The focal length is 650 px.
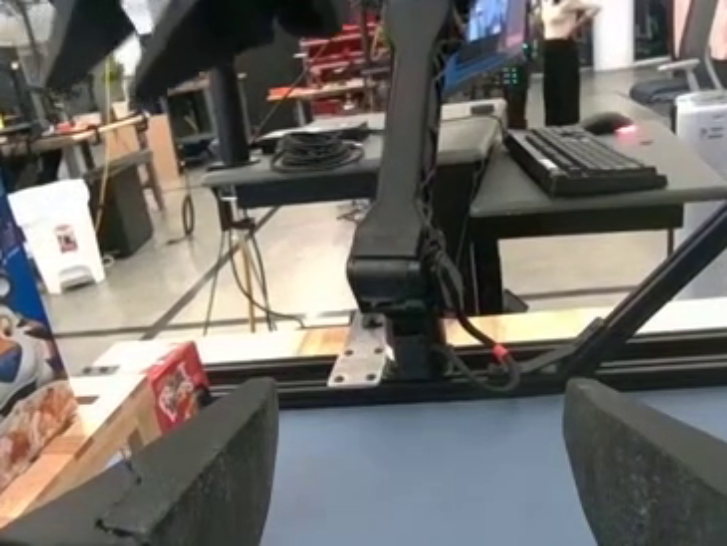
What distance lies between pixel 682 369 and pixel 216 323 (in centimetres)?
273.1

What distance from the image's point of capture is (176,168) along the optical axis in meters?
5.442

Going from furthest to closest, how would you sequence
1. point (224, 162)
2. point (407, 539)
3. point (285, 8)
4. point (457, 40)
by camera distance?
point (224, 162) → point (457, 40) → point (407, 539) → point (285, 8)

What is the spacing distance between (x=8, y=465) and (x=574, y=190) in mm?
957

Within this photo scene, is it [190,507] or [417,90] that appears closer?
[190,507]

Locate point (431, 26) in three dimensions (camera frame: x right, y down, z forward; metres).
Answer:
(0.058, -0.211, 0.561)

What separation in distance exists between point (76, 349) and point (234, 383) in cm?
270.7

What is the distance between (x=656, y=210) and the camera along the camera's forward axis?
99.4cm

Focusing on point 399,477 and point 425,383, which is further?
point 425,383

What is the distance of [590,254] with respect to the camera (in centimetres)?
307.8

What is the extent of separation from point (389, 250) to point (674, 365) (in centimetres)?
28.0

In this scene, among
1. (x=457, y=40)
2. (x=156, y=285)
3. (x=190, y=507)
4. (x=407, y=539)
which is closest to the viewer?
(x=190, y=507)

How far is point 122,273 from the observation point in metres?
4.106

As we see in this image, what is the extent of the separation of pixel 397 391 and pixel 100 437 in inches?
13.98

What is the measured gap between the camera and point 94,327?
3314mm

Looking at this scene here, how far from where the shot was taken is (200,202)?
5.365 metres

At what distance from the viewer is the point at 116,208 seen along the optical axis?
4.352 meters

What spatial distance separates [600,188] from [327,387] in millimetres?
643

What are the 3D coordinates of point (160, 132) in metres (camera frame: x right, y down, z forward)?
(-1.669, -1.150, 5.332)

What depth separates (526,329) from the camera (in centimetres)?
70.7

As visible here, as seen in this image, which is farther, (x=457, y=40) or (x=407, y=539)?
(x=457, y=40)

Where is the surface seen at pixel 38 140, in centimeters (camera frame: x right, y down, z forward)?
(-215.0, -87.5, 428.0)

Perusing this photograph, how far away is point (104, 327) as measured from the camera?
3.295 metres
